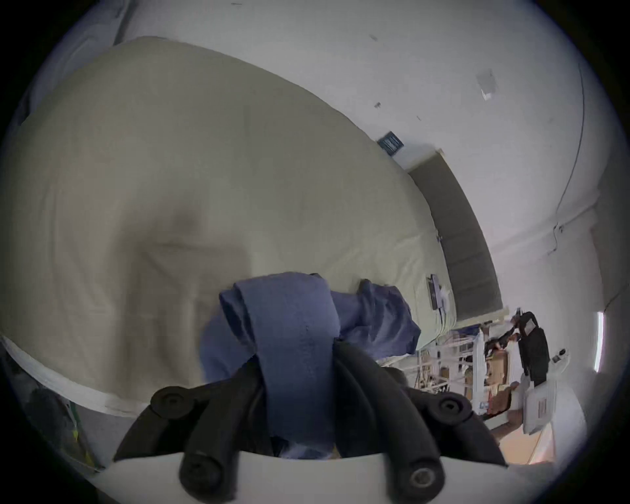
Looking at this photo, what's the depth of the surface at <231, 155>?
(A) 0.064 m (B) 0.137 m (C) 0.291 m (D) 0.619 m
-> C
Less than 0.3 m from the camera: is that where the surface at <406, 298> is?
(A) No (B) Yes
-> A
